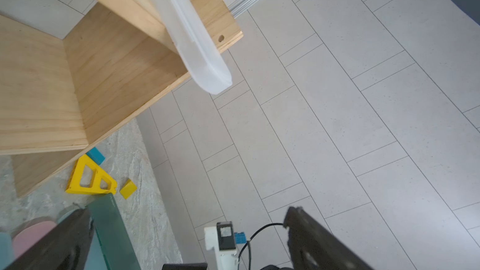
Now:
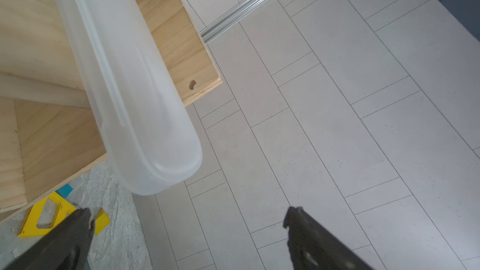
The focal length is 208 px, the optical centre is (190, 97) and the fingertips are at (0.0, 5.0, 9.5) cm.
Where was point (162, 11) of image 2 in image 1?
out of view
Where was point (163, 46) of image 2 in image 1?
[197, 13]
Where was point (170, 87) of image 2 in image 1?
[209, 37]
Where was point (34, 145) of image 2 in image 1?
[92, 100]
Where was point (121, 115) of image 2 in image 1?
[191, 35]
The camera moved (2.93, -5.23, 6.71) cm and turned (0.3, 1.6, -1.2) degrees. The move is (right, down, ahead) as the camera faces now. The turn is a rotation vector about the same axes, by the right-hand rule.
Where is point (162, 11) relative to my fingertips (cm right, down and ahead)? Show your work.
Match in image 1: out of view, so can't triangulate
Estimated depth ≈ 20.3 cm
Right of the camera ≈ -2.7 cm
Down from the camera ≈ -7.8 cm
From the fingertips = (right, down, depth) - fingertips = (-2.7, -7.8, 20.3) - (0.0, 5.0, 9.5) = (-2.7, -12.8, 10.8) cm
Would the fingertips close on that exact spot? no
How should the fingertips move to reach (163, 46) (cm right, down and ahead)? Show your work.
Match in image 1: (197, 13)
Lens distortion: small, but non-square pixels can throw off triangulation
Estimated depth ≈ 19.7 cm
Right of the camera ≈ -2.5 cm
Down from the camera ≈ -4.5 cm
From the fingertips = (right, down, depth) - fingertips = (-2.5, -4.5, 19.7) - (0.0, 5.0, 9.5) = (-2.5, -9.5, 10.2) cm
Would the fingertips close on that exact spot? no
